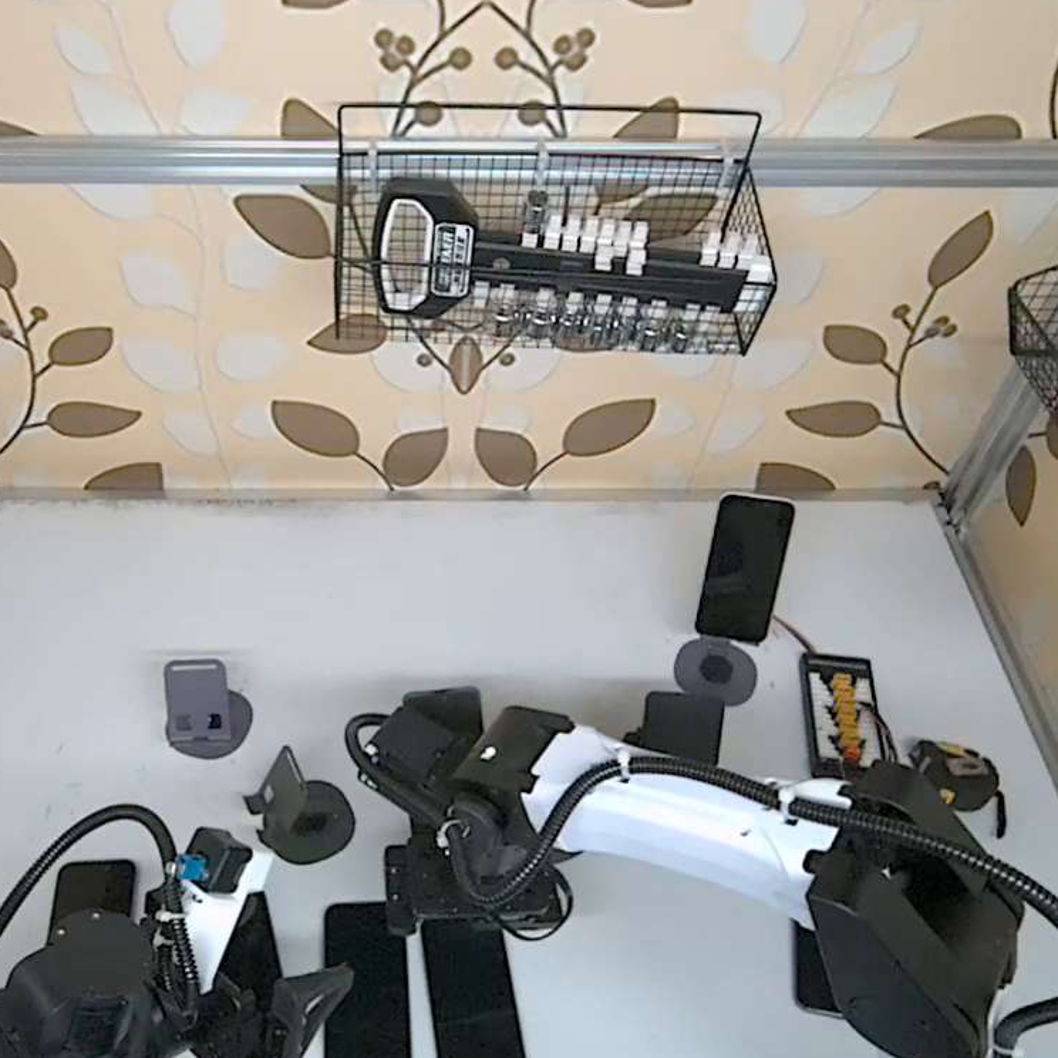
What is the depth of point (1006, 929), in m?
0.517
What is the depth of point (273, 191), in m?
0.971
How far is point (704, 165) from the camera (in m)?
0.920
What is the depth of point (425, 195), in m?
0.822
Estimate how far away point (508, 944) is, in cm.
89.0
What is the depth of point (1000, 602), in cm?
118.8
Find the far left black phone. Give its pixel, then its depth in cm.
(77, 883), 93.4 cm
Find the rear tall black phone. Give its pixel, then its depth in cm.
(737, 597), 99.6 cm
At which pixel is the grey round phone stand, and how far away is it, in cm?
(204, 717), 99.0 cm
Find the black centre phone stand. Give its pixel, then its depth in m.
(460, 706), 0.908 m
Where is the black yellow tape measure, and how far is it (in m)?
(959, 775), 0.961 m
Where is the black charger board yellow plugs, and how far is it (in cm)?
(845, 725), 100.9 cm
